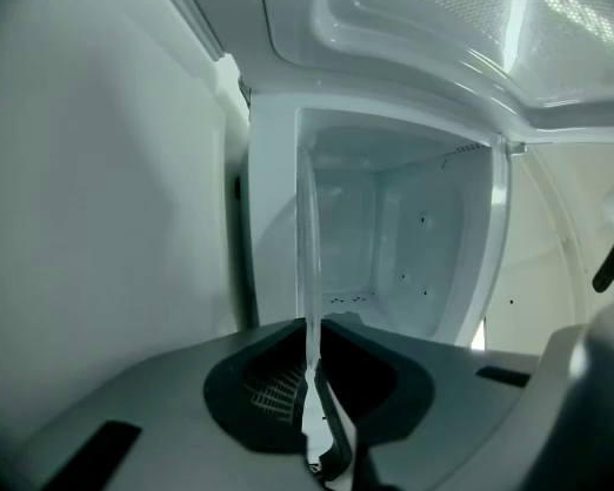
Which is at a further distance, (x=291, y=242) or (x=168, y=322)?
(x=291, y=242)

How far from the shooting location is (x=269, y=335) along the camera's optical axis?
8.7 cm

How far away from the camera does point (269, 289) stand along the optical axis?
109mm

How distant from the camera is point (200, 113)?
0.067 metres

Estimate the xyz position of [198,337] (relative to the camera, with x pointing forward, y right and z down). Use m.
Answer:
(0.079, -0.055, 0.048)

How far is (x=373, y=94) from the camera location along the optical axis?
3.06 inches

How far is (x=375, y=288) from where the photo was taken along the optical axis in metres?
0.384

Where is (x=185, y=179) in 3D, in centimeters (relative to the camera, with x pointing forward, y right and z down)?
(6.7, -5.4, -2.8)

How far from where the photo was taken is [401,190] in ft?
0.923

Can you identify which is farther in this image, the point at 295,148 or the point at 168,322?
the point at 295,148

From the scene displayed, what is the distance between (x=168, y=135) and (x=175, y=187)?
2.1cm

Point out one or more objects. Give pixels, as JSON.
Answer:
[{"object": "turntable plate", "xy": [308, 274]}]

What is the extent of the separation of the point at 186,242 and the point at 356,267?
37.0 cm

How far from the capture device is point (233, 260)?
4.99 inches

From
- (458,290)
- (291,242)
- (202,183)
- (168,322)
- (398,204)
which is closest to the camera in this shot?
(168,322)

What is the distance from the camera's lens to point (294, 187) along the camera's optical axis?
0.313 feet

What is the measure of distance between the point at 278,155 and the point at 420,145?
0.163 m

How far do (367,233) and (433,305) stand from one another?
0.206 m
